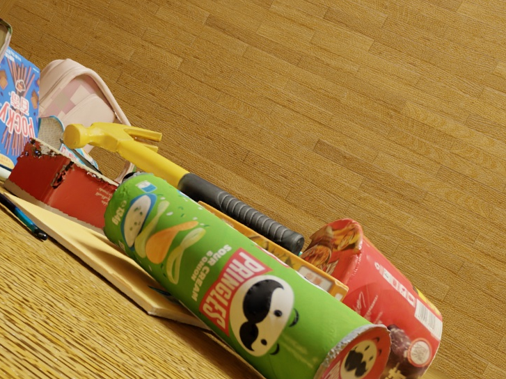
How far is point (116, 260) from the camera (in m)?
0.54
